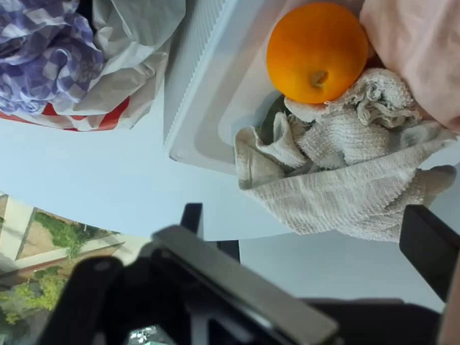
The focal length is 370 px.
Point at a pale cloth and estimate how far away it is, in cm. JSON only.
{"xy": [343, 193], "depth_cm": 33.5}
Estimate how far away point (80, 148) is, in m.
0.608
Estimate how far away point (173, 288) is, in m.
0.104
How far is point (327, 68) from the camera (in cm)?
26.7
